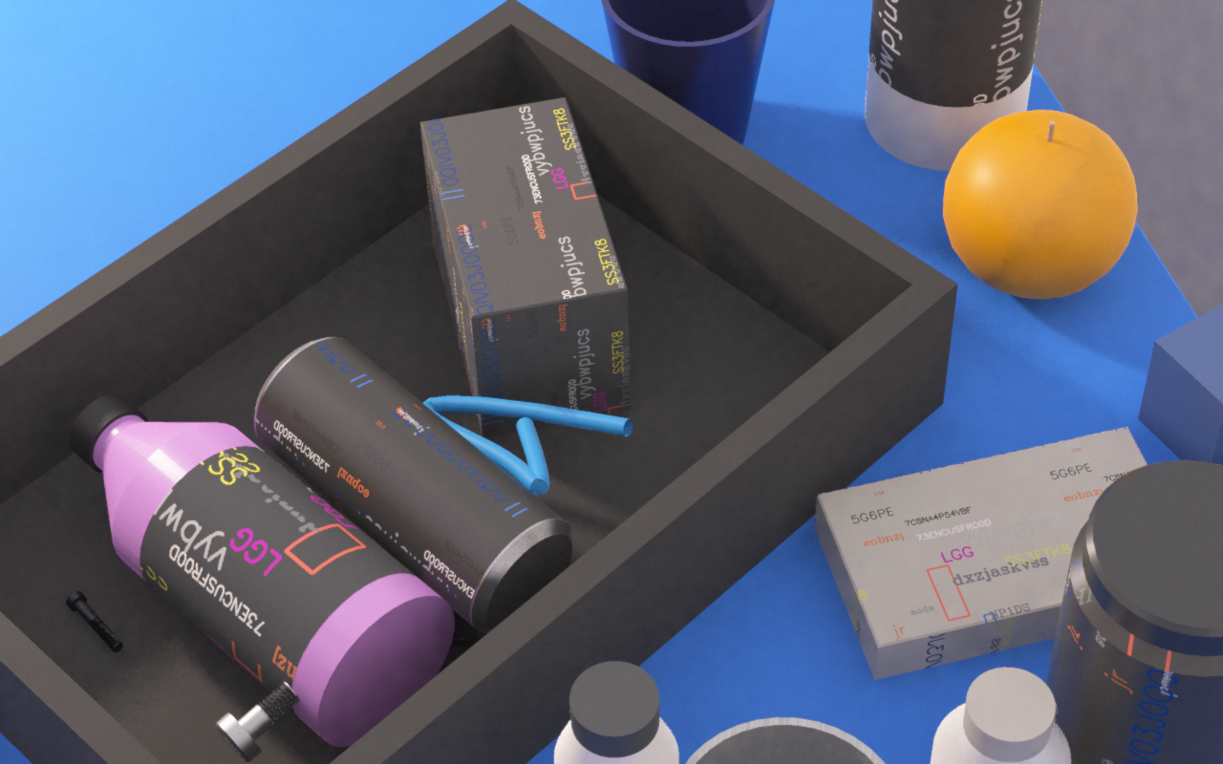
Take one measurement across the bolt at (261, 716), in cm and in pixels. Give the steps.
Actual size ≈ 3.0 cm
Endpoints: (230, 744), (292, 690)
Apparent size = √((292 - 230)² + (744 - 690)²) = 82 px
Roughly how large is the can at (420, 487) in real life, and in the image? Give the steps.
Actual size ≈ 13.7 cm
Endpoints: (279, 364), (538, 590)
Apparent size = √((538 - 279)² + (590 - 364)²) = 344 px
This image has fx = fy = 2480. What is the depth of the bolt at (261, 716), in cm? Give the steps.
Depth = focal length × actual size / apparent size = 2480 × 3.0 / 82 = 90.7 cm
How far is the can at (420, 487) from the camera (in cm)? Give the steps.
Depth = focal length × actual size / apparent size = 2480 × 13.7 / 344 = 98.8 cm
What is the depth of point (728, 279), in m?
1.10
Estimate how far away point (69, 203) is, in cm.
115.0
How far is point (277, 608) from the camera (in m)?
0.92
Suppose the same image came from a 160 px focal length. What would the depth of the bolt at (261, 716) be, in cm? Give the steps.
Depth = focal length × actual size / apparent size = 160 × 3.0 / 82 = 5.9 cm
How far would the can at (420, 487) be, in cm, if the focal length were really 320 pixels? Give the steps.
Depth = focal length × actual size / apparent size = 320 × 13.7 / 344 = 12.7 cm
